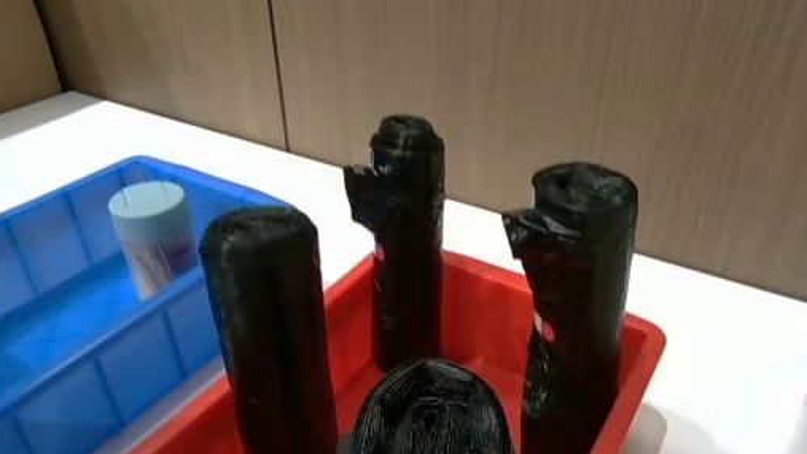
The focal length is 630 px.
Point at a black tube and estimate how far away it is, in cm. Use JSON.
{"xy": [258, 252], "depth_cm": 22.9}
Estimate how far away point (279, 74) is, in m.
0.64
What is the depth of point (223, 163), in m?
0.66
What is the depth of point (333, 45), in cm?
58.2
